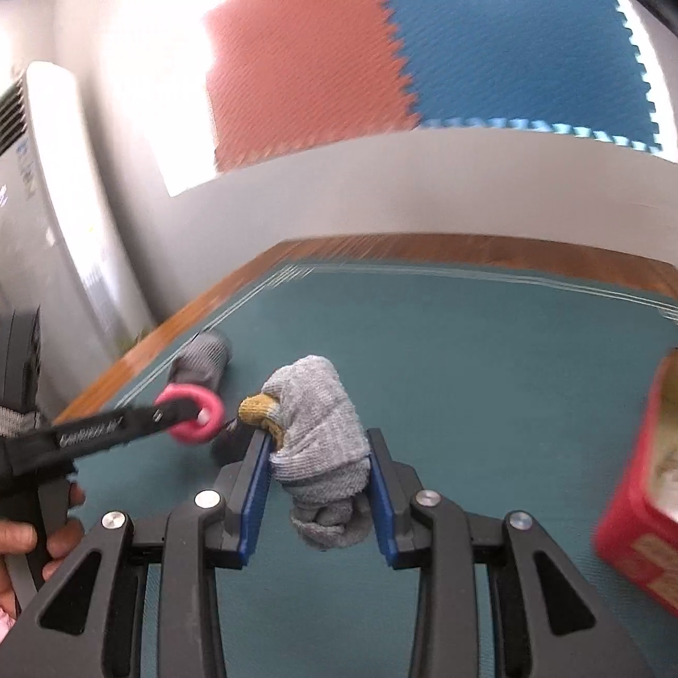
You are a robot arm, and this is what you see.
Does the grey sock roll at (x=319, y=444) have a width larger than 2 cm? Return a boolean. true
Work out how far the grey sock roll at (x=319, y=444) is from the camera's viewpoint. roughly 9.4 cm
